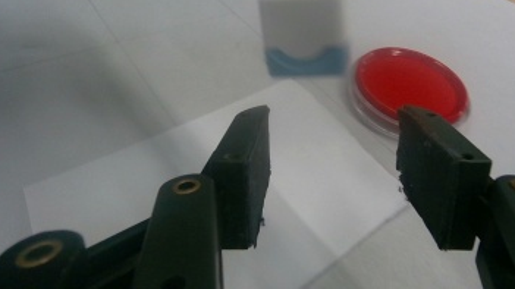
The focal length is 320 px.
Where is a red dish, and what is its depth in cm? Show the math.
Location: (408, 87)
Endpoints: (356, 81), (466, 87)
Size in the image = √((466 - 356)² + (87 - 81)²) = 110 px
Real size ≈ 7.5 cm
Distance = focal length · real size / size in the image = 320 · 7.5 / 110 = 21.8 cm
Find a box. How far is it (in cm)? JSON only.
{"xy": [302, 18], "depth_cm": 8.9}
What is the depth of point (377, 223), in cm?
15.2
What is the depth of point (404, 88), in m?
0.206
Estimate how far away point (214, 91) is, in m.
0.199
